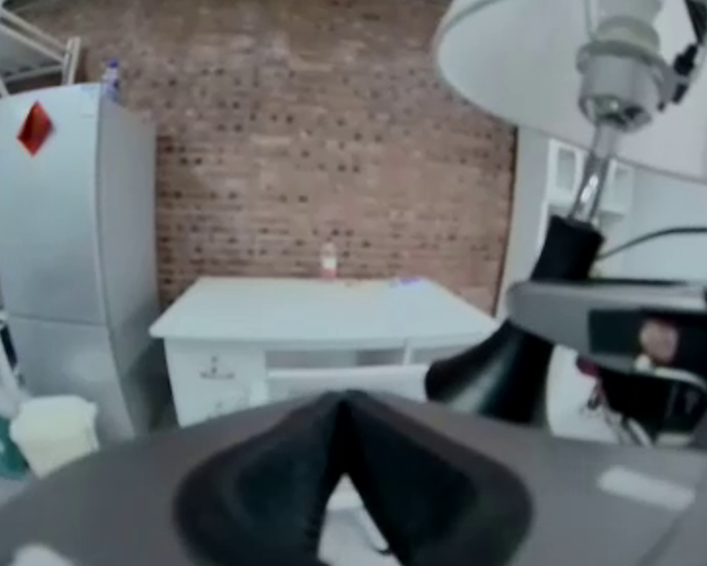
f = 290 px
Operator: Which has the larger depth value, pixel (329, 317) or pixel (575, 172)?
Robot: pixel (575, 172)
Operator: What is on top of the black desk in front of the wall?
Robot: The desk is white; a bottle is on it.
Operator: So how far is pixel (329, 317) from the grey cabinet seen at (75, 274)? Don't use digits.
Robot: ninety-two centimetres
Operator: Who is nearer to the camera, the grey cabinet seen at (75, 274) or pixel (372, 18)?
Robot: the grey cabinet seen at (75, 274)
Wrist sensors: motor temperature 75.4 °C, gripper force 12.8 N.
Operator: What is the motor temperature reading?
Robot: The motor temperature is 75.4 °C.
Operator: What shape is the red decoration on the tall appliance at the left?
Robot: A diamond
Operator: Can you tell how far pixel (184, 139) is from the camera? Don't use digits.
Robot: one hundred twenty-three centimetres
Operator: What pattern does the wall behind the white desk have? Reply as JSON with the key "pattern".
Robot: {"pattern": "brick"}
